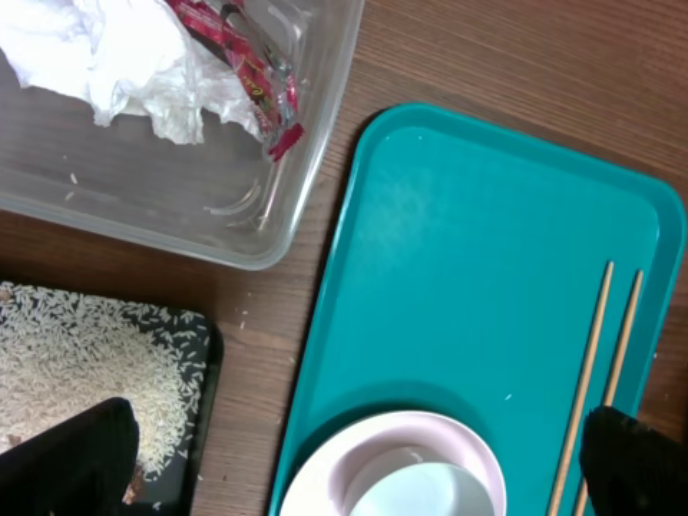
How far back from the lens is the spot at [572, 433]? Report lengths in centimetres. 40.4 centimetres
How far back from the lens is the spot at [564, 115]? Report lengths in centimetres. 37.6 centimetres
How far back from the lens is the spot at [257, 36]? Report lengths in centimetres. 25.8 centimetres
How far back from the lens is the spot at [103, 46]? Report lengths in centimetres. 26.3 centimetres
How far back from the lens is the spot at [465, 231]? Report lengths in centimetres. 36.8 centimetres
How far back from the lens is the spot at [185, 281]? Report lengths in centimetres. 33.3 centimetres
